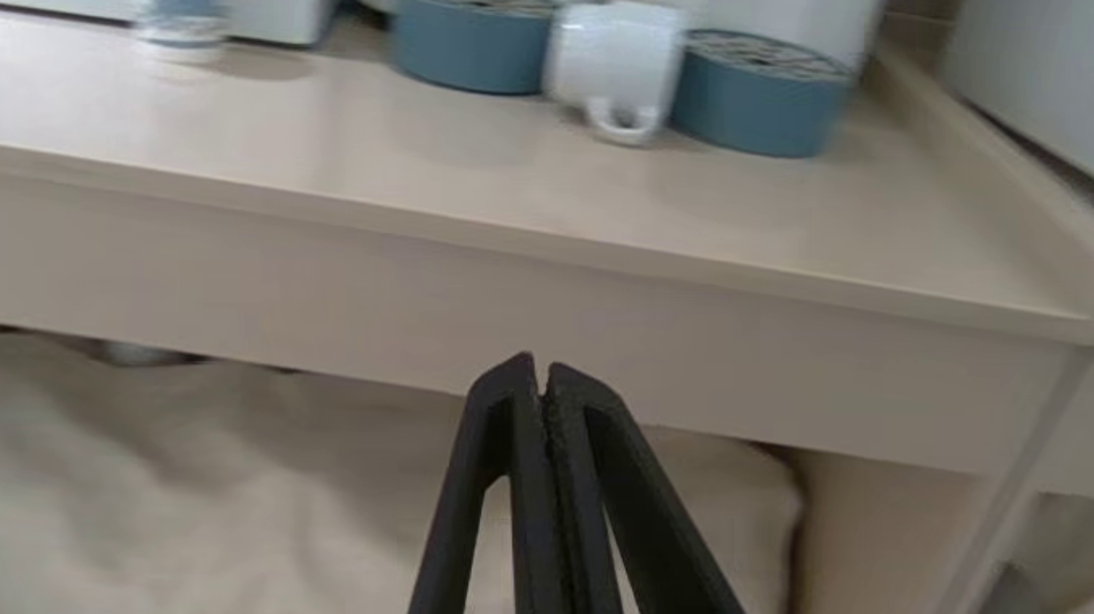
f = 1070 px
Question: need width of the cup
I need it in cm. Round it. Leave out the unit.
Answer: 8

